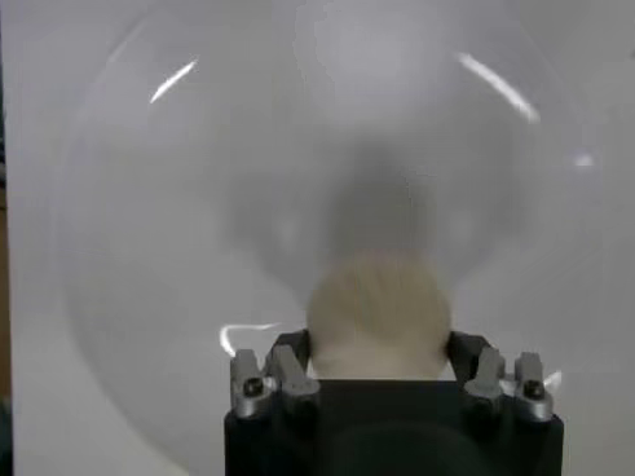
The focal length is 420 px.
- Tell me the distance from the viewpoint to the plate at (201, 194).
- It's roughly 0.271 m from the lens.
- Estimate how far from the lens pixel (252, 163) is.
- It's 0.269 m away.
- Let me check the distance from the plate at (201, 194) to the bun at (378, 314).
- Just about 0.135 m.
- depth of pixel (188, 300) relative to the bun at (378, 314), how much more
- I'd say 0.060 m.
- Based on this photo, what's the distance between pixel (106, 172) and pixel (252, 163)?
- approx 0.085 m
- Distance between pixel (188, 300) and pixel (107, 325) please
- The distance is about 0.051 m.
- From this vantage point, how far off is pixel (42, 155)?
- I'd say 0.274 m.
